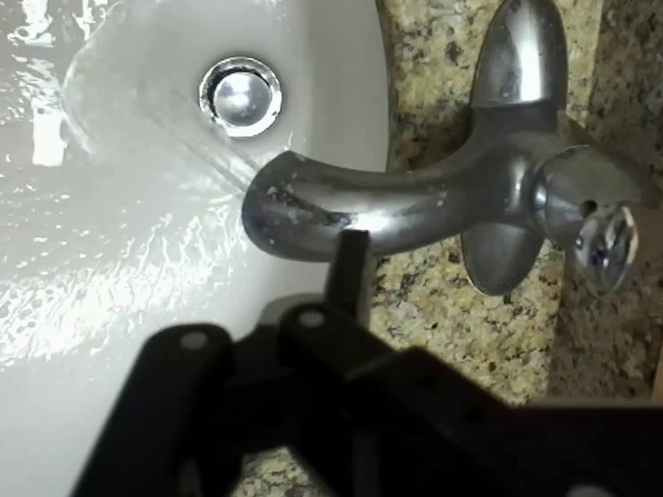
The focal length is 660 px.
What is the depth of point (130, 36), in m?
0.390
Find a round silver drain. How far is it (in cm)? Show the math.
Pixel: (240, 92)
Edges: (212, 66), (270, 124)
Size in pixels = √((270 - 212)² + (124 - 66)²) = 82 px
Physical size ≈ 5.2 cm
Depth = focal length · physical size / size in pixels = 660 · 5.2 / 82 = 41.9 cm
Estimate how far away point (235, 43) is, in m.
0.418
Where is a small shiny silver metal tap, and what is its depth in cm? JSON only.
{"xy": [529, 187], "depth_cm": 27.7}
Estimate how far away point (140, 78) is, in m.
0.400
